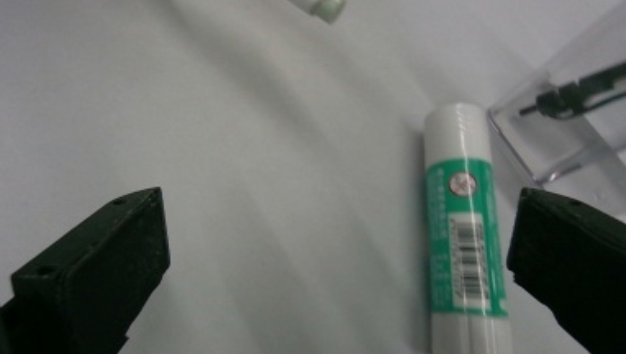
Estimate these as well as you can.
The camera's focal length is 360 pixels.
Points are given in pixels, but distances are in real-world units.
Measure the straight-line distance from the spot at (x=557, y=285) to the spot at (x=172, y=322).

11.0 centimeters

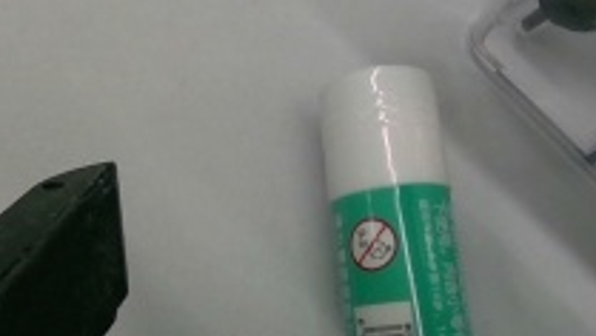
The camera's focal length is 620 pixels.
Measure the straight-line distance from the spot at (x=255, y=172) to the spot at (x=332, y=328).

4.0 centimeters

